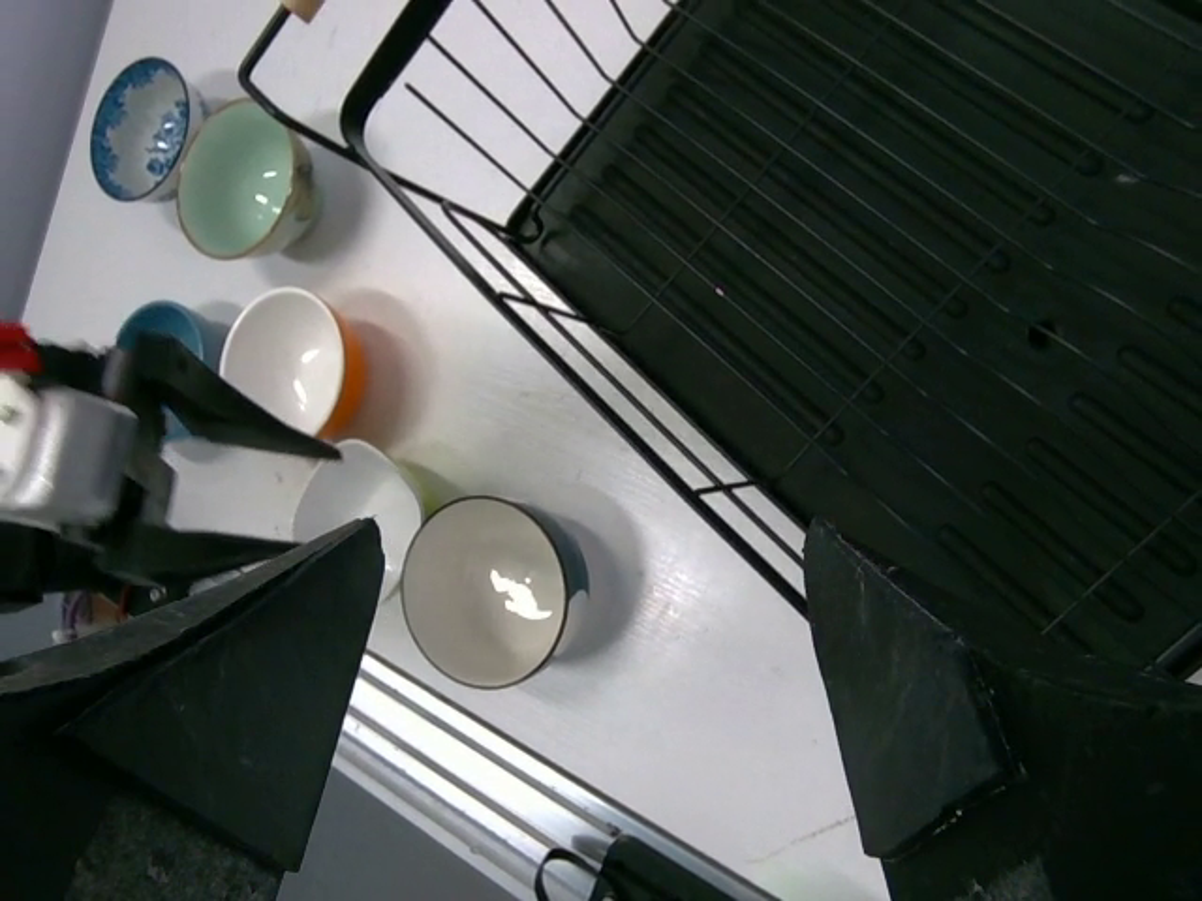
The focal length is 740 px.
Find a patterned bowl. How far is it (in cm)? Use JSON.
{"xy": [147, 113], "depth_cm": 63.2}
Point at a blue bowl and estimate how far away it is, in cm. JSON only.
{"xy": [160, 318], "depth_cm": 60.1}
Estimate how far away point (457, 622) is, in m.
0.468
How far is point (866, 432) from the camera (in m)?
0.386
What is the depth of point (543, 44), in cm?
51.0
